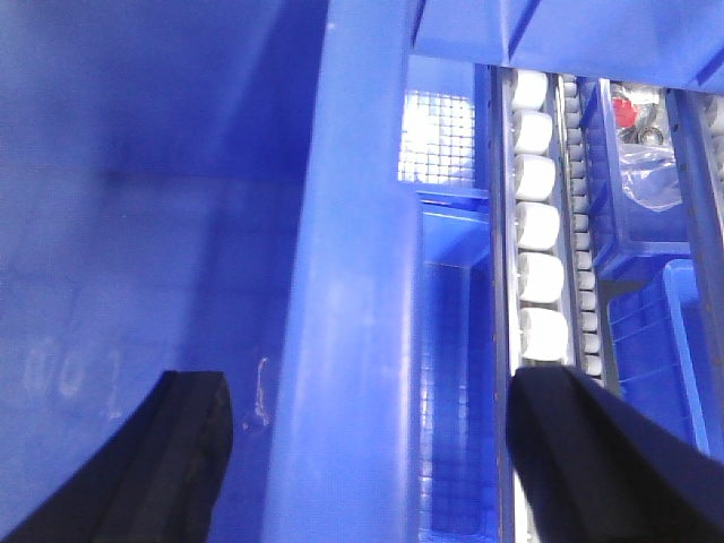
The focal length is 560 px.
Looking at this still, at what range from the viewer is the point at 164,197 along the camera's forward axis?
311mm

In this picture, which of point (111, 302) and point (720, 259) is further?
point (720, 259)

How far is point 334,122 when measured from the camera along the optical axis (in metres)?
0.157

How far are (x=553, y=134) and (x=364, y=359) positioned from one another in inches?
13.11

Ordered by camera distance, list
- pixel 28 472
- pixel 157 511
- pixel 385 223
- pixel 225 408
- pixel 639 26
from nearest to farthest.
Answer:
pixel 157 511, pixel 225 408, pixel 385 223, pixel 28 472, pixel 639 26

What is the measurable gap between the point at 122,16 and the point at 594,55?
0.959 ft

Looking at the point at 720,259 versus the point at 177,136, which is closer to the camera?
the point at 177,136

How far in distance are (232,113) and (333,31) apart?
105 mm

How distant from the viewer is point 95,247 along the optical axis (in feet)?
0.973

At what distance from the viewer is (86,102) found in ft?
0.852

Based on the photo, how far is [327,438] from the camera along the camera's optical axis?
12.4cm

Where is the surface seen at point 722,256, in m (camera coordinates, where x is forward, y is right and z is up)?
(0.362, 0.232, -0.002)

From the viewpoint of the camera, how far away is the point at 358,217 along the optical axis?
0.478ft

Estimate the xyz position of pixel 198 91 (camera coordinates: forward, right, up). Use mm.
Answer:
(247, -71, 71)

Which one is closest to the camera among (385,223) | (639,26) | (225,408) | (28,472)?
(225,408)

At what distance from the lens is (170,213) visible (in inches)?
12.11

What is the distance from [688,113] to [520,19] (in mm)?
161

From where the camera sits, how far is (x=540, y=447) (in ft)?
0.318

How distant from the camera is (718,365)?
325 millimetres

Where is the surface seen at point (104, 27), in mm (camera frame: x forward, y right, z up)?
(218, -99, 87)

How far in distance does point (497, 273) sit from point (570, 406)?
0.253 metres

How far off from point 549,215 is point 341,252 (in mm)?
265
